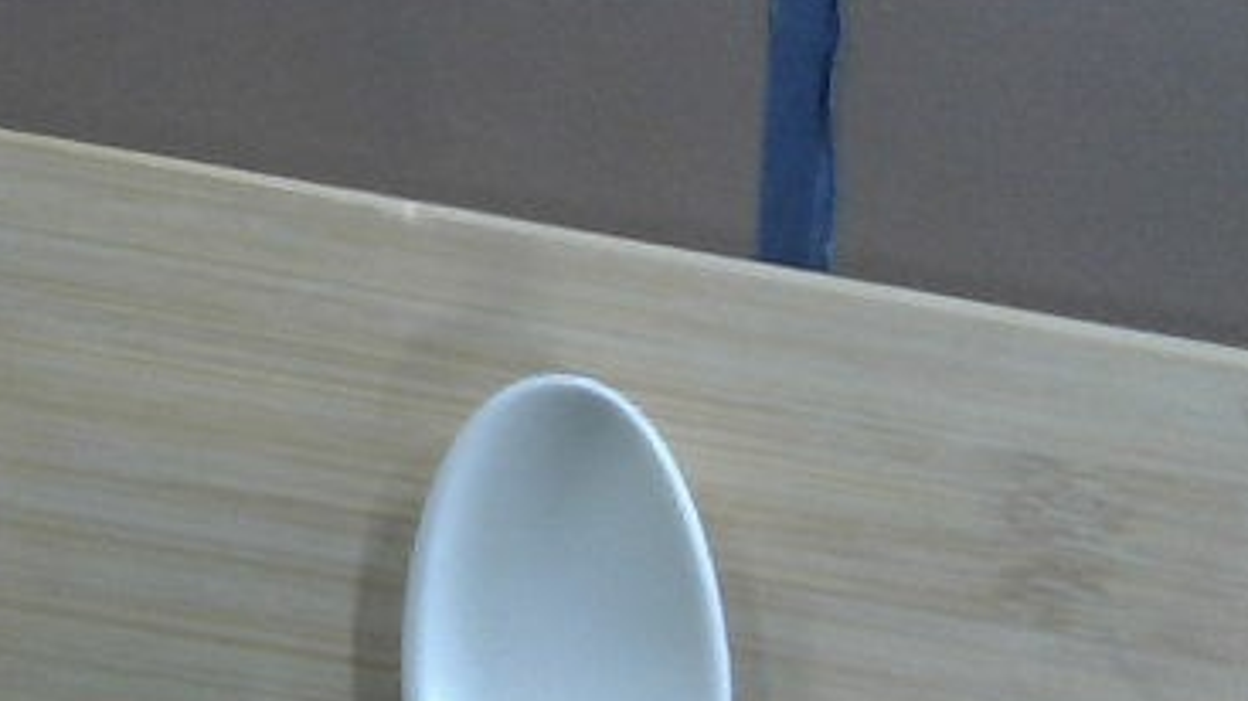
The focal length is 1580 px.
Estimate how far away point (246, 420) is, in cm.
17.6
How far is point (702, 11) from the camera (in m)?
0.198
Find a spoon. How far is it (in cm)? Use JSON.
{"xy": [566, 638], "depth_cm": 16.7}
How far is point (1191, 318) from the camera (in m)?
0.194
